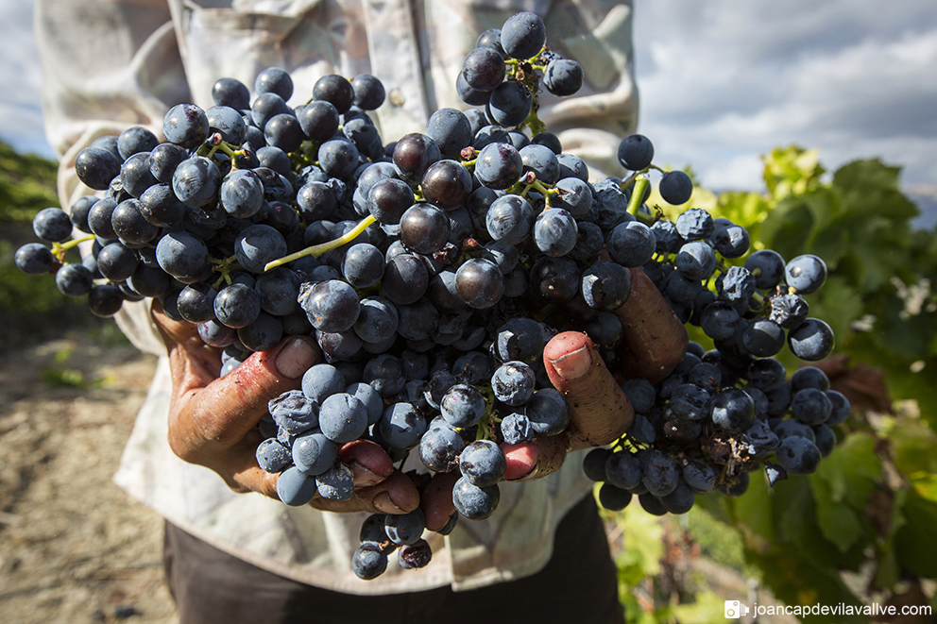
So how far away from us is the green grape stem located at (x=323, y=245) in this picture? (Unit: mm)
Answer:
257 millimeters
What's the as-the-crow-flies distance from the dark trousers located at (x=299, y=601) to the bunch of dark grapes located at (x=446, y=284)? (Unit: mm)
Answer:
313 millimeters
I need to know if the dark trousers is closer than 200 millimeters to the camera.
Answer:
nope
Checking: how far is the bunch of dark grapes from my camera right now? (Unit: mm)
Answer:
261 millimeters
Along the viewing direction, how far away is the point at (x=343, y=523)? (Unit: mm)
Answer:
451 millimeters
